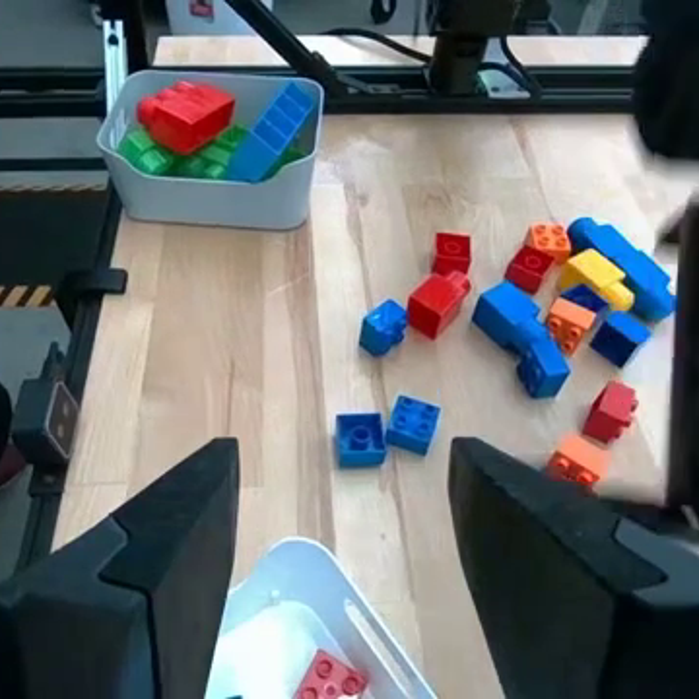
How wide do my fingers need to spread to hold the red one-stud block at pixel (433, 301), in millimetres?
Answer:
38 millimetres
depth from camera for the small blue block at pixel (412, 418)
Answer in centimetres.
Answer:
45 centimetres
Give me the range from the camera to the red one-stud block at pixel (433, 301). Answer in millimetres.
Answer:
502 millimetres
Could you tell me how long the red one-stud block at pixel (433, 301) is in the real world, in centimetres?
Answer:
6 centimetres
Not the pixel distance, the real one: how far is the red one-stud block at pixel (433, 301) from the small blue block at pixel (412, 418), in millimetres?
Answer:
106 millimetres
